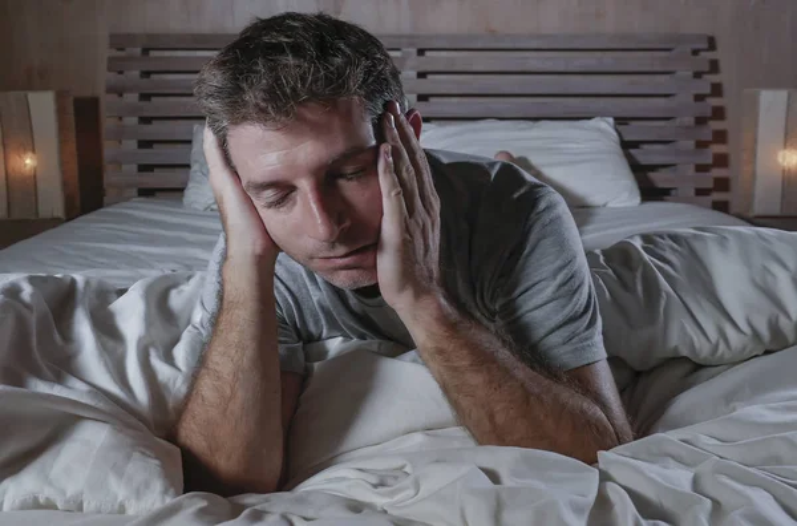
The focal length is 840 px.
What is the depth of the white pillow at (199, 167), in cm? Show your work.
Edges: (195, 124), (211, 211)
True size ≈ 31.3 cm
Size in the image = √((211 − 195)² + (211 − 124)²) = 88 px
Distance from the camera = focal length × true size / size in the image = 840 × 31.3 / 88 = 298.8 cm
